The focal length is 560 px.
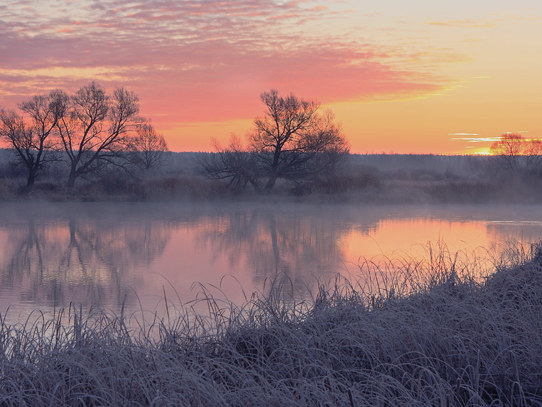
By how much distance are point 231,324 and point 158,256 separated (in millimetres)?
9060

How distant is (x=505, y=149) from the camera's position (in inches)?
2417

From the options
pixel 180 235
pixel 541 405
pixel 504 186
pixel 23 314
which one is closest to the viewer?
pixel 541 405

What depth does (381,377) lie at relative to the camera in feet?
15.0

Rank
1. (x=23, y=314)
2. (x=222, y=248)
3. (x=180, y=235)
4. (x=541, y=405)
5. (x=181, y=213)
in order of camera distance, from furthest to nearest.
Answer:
(x=181, y=213) → (x=180, y=235) → (x=222, y=248) → (x=23, y=314) → (x=541, y=405)

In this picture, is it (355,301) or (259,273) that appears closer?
(355,301)

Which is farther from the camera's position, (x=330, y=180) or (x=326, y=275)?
(x=330, y=180)

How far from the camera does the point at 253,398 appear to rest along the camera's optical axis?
4076mm

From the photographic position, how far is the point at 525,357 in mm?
5052

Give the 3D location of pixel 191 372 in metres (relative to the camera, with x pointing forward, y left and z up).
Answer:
(4.55, 0.64, -1.36)

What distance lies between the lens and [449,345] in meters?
5.34

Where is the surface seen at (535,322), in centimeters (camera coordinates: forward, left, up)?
(584, -276, -124)

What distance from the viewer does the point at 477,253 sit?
1365 cm

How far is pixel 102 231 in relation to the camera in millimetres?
19882

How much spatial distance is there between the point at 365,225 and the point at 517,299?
14.4 m

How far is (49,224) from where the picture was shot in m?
22.6

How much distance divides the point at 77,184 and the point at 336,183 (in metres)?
17.5

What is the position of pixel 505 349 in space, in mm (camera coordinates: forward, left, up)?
(4739, -1983, -1229)

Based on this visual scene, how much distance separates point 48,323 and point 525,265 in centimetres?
737

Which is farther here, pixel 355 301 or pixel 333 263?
pixel 333 263

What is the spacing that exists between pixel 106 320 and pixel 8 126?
35023 millimetres

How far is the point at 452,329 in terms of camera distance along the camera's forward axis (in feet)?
18.0

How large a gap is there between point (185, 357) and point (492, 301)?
407cm
